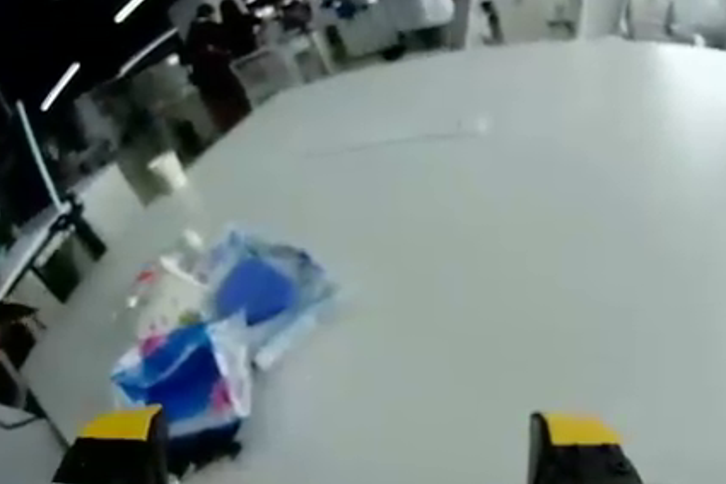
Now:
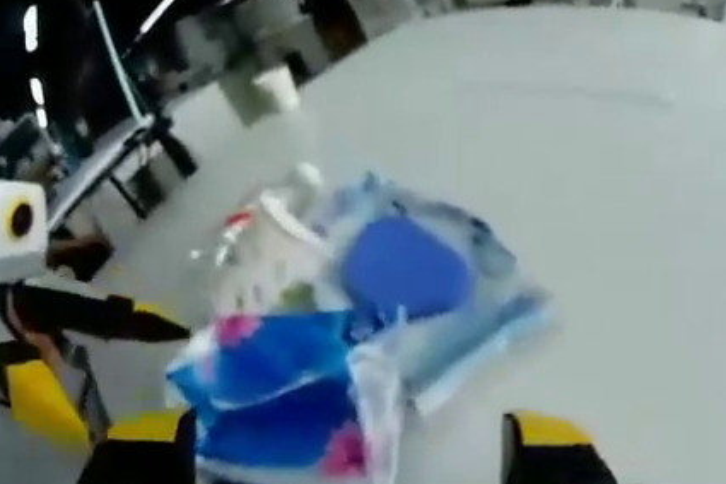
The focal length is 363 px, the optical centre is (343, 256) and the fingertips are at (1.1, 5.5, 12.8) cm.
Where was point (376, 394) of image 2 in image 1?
[229, 352]
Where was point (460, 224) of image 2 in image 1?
[292, 258]
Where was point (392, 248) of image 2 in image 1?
[248, 280]
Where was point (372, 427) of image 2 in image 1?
[228, 371]
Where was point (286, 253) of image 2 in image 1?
[178, 292]
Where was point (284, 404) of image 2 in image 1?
[181, 373]
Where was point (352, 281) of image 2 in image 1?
[223, 304]
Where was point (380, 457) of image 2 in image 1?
[235, 388]
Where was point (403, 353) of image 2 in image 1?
[249, 333]
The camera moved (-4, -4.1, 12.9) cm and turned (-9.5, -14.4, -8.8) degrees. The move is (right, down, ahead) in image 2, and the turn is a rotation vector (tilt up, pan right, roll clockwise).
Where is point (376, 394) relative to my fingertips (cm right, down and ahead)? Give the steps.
Same point in image 1: (229, 352)
Lens distortion: small
Corrected for the turn = (229, 352) rotated by (9.5, 14.4, 8.8) degrees = (317, 276)
Parallax in y = 276 − 394 = -118 px
Pixels from centre = 276 − 256 = 20 px
Depth = (focal length × move down − pixels from centre × move ahead) ÷ parallax = (363 × (-4.1) − 20 × 12.9) ÷ (-118) = (-1488.3 − 258) ÷ (-118) = -1746.3 ÷ (-118) = 14.8 cm
Right of the camera ≈ 1.4 cm
Down from the camera ≈ 6.0 cm
Offset = (right, down, depth) − fingertips = (1.4, 6.0, 14.8) − (1.1, 5.5, 12.8) = (0.3, 0.5, 2.0) cm
Would closing now pinch that exact spot? no
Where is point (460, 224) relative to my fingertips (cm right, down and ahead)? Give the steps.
Same point in image 1: (292, 258)
Lens distortion: too large to triangulate
Estimated depth ≈ 26.1 cm
Right of the camera ≈ 8.8 cm
Down from the camera ≈ -2.3 cm
Offset = (right, down, depth) − fingertips = (8.8, -2.3, 26.1) − (1.1, 5.5, 12.8) = (7.7, -7.8, 13.3) cm
Would closing now pinch that exact spot? no
